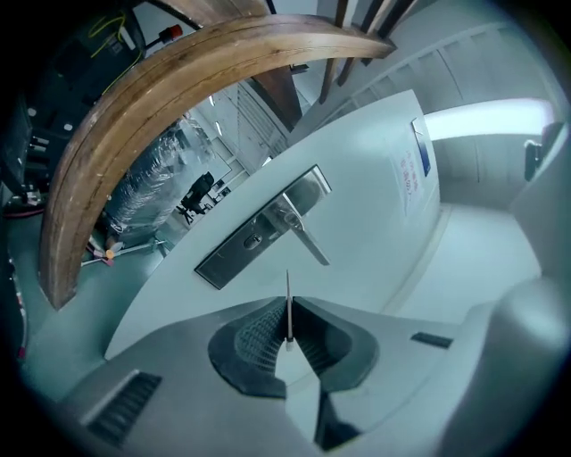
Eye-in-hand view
<question>Verify: the spot at [315, 198] has smaller depth from the camera than the spot at [219, 132].</question>
<answer>yes</answer>
<question>Report the point-to-point distance between the spot at [286, 236] and the spot at [315, 198]. I need it in millimeters. Number only.</question>
<answer>103</answer>
<question>which one is more distant the spot at [222, 234] or the spot at [286, 236]</question>
<answer>spot at [286, 236]</answer>
<question>Quick check: how far is the spot at [248, 254] from the spot at [219, 132] (millimeters)? Number only.</question>
<answer>6412</answer>
<question>is the spot at [204, 242] further away than 540 millimetres from cam</question>
<answer>no</answer>
<question>Tell me the distance from the viewpoint to the spot at [248, 254]. I need it in millimeters. Number only.</question>
<answer>266</answer>
<question>please estimate depth for the spot at [184, 259]
I need it in millimeters. Number only.</question>
<answer>228</answer>
<question>The spot at [184, 259] to the spot at [222, 234], how far (millimeters)? Number only.</question>
<answer>97</answer>
